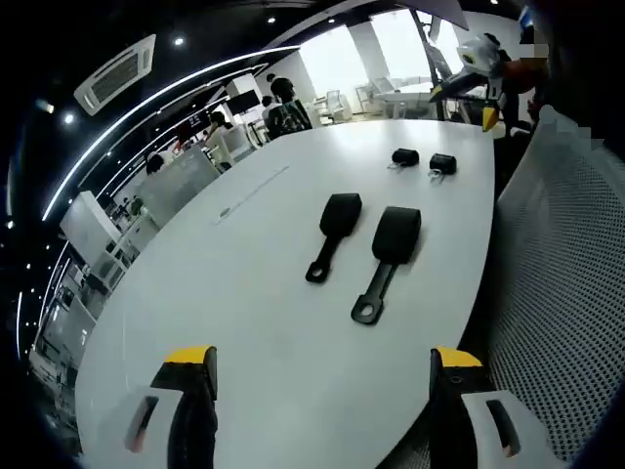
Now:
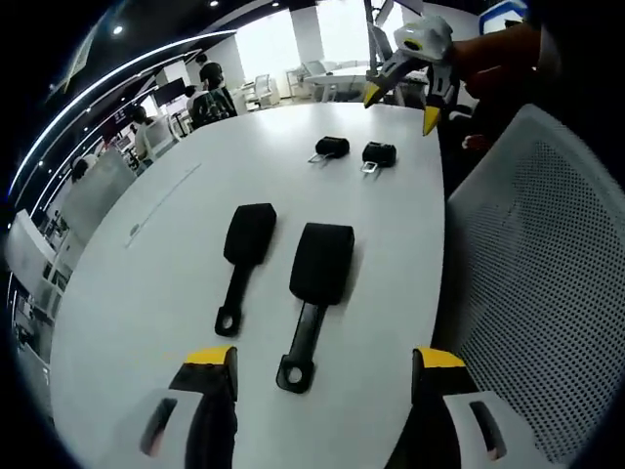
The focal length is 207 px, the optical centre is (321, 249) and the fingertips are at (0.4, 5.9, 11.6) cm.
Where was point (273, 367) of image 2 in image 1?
[351, 304]
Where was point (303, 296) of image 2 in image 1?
[380, 257]
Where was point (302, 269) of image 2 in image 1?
[382, 235]
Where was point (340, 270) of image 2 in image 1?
[410, 239]
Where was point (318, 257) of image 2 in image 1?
[394, 227]
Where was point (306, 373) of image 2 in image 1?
[376, 310]
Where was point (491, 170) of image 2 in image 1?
[527, 170]
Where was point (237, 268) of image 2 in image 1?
[329, 238]
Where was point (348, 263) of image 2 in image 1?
[416, 236]
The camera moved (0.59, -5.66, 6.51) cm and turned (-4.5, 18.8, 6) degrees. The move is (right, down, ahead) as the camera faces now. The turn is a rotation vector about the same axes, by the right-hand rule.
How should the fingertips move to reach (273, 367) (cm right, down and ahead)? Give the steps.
Same point in image 1: (351, 304)
Lens distortion: too large to triangulate
Depth by eye ≈ 15.5 cm
Right of the camera ≈ -4.2 cm
Down from the camera ≈ 10.2 cm
From the fingertips = (right, down, depth) − fingertips = (-4.2, 10.2, 15.5) − (0.4, 5.9, 11.6) = (-4.6, 4.3, 3.9) cm
Between the fingers? no
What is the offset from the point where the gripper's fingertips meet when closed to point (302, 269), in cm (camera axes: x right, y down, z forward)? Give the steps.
Same point in image 1: (382, 235)
Lens distortion: small
Without the rotation = (382, 235) rotated by (4.5, -18.8, -6) degrees = (310, 217)
Parallax in y = 217 − 269 = -52 px
Pixels from centre = 217 − 249 = -32 px
Depth = (focal length × move down − pixels from centre × move ahead) ÷ parallax = (207 × (-5.66) − (-32) × 6.51) ÷ (-52) = (-1171.62 − (-208.32)) ÷ (-52) = -963.3 ÷ (-52) = 18.5 cm
Right of the camera = (x − centre x) × depth ÷ focal length = (302 − 321) × 18.5 ÷ 207 = -1.7 cm
Down from the camera = (y − centre y) × depth ÷ focal length = (269 − 249) × 18.5 ÷ 207 = 1.8 cm
From the fingertips = (right, down, depth) − fingertips = (-1.7, 1.8, 18.5) − (0.4, 5.9, 11.6) = (-2.1, -4.1, 6.9) cm
Between the fingers? no
